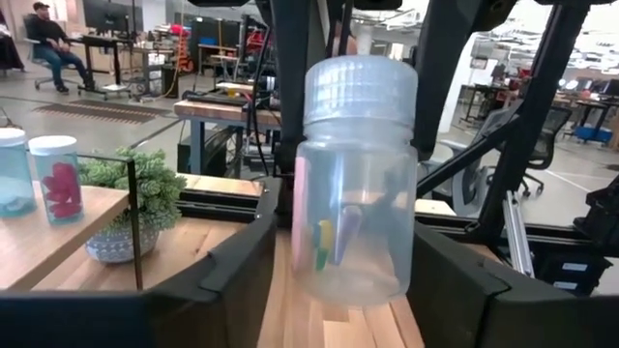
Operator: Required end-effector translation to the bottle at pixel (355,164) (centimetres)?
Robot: right: 0.1, up: 3.0, back: 1.9
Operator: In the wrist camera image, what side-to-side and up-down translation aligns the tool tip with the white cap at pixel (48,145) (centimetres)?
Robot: left: 19.4, up: 0.2
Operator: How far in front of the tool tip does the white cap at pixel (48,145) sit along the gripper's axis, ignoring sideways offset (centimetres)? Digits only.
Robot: 11.3
